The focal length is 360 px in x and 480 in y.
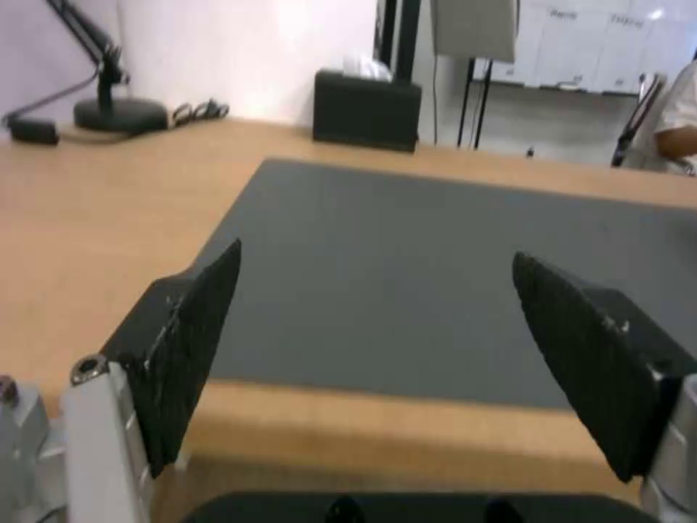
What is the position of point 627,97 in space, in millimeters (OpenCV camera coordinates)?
(2114, -948, 2659)

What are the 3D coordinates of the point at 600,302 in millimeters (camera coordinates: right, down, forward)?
(65, 8, 91)

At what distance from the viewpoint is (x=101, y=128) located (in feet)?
1.909

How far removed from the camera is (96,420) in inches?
2.55

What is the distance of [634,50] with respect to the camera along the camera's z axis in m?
2.553

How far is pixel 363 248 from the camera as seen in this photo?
357mm

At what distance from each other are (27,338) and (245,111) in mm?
638

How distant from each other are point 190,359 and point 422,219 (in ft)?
1.206

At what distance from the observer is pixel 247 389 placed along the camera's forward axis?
0.219 meters

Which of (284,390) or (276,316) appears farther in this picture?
(276,316)

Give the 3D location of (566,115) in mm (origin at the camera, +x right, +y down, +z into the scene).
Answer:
(1764, -903, 2847)

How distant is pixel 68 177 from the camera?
1.407ft

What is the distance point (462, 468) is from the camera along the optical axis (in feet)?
0.706

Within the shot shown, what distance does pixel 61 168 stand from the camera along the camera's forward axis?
1.465 ft

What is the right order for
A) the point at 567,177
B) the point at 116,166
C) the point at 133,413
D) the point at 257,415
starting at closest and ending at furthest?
1. the point at 133,413
2. the point at 257,415
3. the point at 116,166
4. the point at 567,177

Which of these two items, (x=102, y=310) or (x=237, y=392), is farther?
(x=102, y=310)

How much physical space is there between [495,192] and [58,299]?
1.765 ft

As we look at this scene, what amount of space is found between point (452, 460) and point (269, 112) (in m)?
0.716

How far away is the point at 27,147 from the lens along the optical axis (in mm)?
495

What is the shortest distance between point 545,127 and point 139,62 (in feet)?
9.877

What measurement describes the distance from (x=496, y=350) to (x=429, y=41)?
2808 mm

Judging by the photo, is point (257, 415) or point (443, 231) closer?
point (257, 415)

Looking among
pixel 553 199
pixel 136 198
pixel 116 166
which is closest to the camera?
pixel 136 198
